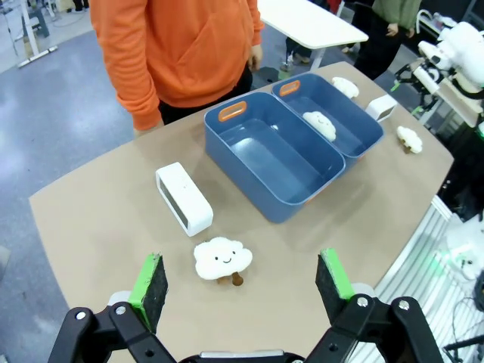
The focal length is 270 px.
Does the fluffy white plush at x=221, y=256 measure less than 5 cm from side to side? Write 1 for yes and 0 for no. 0
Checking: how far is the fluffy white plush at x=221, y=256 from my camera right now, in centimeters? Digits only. 45.1
